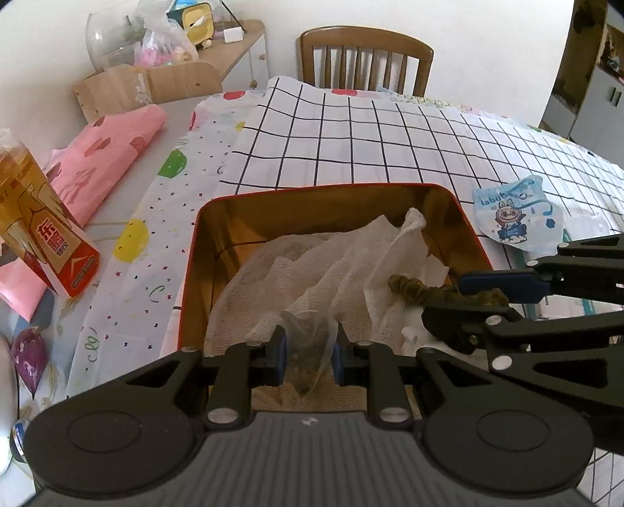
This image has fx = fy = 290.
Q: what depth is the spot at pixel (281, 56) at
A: Around 88.1 centimetres.
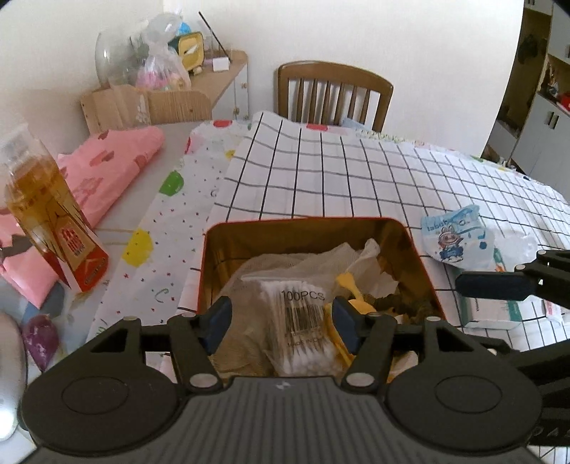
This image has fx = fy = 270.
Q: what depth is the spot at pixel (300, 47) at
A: Around 85.8 centimetres.
